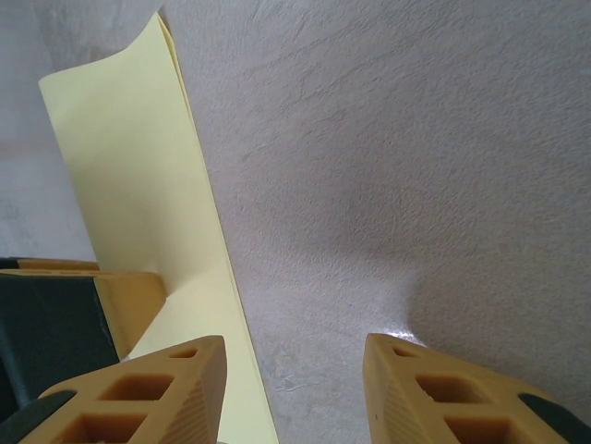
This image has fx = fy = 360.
- Depth to the sheet seen at 130,166, please. [centimeters] Digits only.
= 18.4
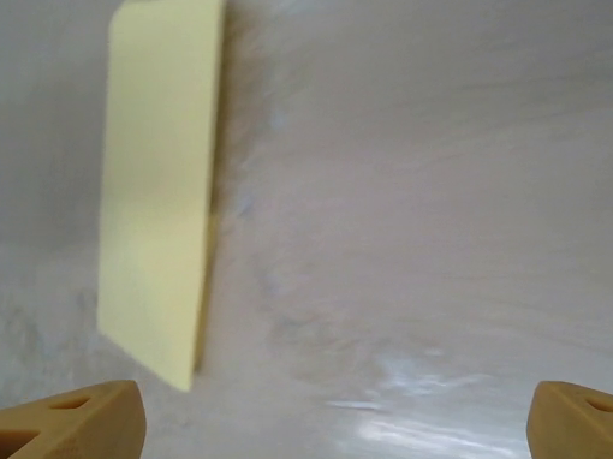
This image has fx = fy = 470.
- Depth to the sheet seen at 161,188, please. [centimeters] Digits only.
= 26.6
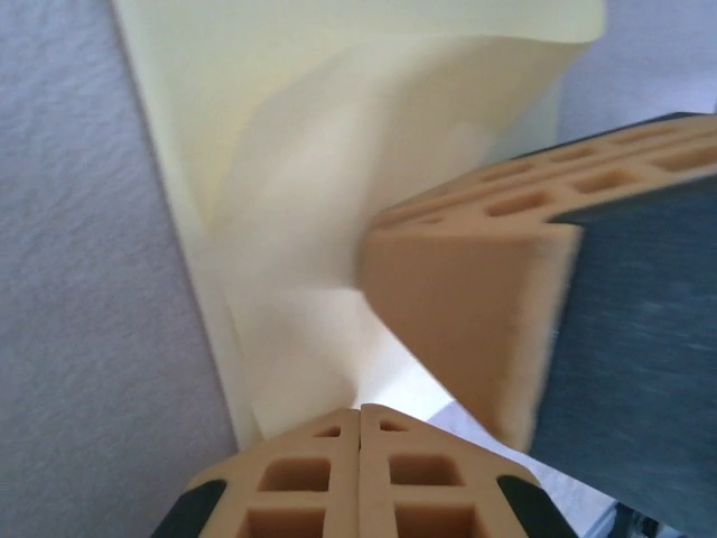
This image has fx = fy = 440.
- Depth to the sheet seen at 325,224, please. [centimeters] Digits only.
= 8.0
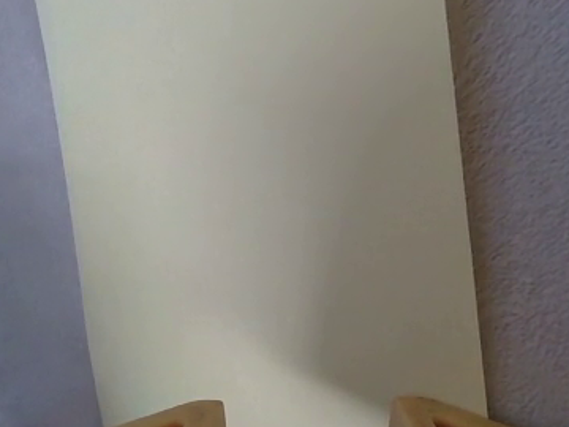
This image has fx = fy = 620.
- Depth to the sheet seen at 248,111, please. [centimeters] Digits only.
= 10.0
